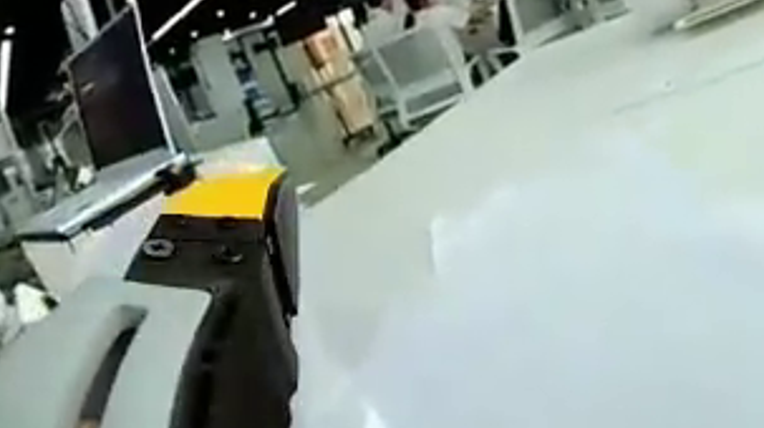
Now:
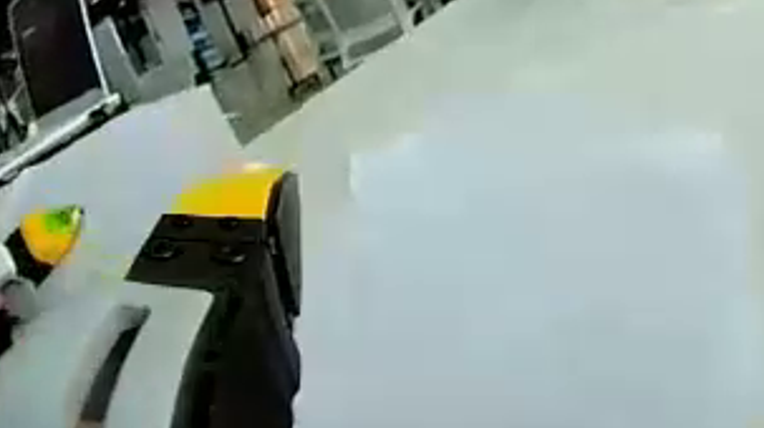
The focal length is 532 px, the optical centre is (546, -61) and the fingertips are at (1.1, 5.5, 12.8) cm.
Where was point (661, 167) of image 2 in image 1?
[708, 223]
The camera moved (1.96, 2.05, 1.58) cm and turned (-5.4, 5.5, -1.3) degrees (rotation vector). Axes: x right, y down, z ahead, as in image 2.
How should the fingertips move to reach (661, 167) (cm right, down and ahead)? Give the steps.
In image 1: (708, 223)
Lens distortion: too large to triangulate
Estimated depth ≈ 26.2 cm
Right of the camera ≈ 6.2 cm
Down from the camera ≈ 12.3 cm
Offset = (right, down, depth) − fingertips = (6.2, 12.3, 26.2) − (1.1, 5.5, 12.8) = (5.1, 6.8, 13.4) cm
Would the fingertips close on that exact spot? no
